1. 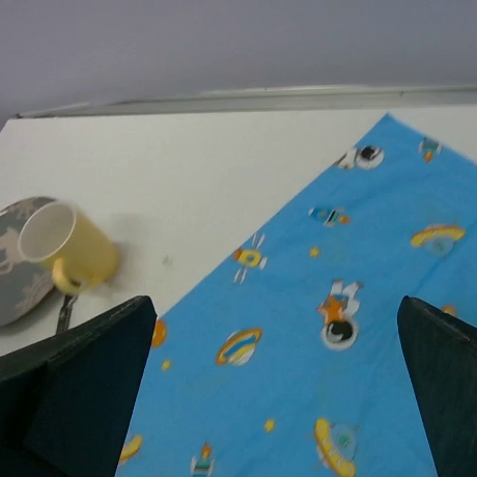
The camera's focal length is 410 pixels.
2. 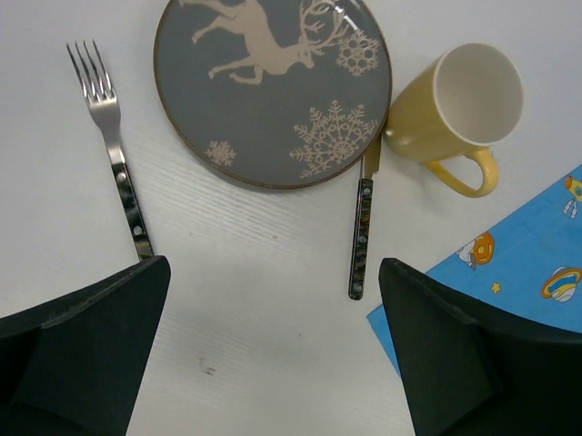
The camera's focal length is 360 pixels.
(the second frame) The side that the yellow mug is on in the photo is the right.
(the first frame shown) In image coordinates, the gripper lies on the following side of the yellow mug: right.
